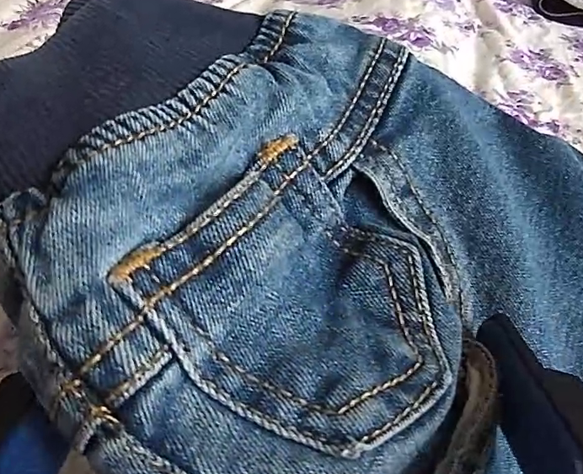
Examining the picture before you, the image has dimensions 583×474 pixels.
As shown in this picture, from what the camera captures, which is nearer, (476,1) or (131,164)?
(131,164)

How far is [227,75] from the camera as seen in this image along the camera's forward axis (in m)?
0.116

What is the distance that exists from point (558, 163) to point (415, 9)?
221 millimetres

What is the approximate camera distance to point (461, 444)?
0.098m

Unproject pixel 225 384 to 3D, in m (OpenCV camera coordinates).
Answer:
(-0.012, 0.027, 0.091)

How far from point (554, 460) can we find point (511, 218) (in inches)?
2.71

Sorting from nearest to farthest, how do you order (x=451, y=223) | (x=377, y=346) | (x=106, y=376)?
1. (x=106, y=376)
2. (x=377, y=346)
3. (x=451, y=223)

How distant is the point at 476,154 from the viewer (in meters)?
0.129

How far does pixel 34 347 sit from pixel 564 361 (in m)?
0.124

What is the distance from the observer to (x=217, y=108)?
0.111 metres

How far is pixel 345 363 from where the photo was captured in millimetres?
100

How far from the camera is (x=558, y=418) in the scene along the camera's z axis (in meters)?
0.077

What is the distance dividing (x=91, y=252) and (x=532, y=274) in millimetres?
105

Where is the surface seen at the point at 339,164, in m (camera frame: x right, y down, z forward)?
(0.011, -0.017, 0.119)

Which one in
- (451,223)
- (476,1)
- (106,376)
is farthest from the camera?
(476,1)

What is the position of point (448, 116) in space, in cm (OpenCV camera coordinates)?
(4.2, -3.1, 13.1)

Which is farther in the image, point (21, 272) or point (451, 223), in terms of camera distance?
point (451, 223)

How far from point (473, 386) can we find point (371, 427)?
2.7 centimetres

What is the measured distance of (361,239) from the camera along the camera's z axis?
115 mm

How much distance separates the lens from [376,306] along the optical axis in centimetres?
10.8

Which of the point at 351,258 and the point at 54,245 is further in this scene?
the point at 351,258

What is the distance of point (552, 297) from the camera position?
12.5cm

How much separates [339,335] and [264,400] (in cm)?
2.1
